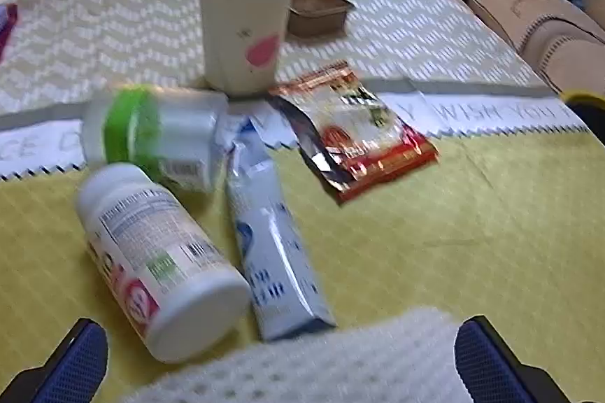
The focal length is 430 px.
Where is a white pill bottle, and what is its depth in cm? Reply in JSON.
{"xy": [180, 293], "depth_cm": 14.4}
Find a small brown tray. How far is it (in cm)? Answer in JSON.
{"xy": [320, 12], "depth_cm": 36.0}
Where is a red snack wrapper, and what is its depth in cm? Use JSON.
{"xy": [347, 125], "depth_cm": 27.2}
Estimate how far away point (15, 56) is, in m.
0.327
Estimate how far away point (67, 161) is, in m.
0.244
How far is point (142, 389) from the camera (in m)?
0.145
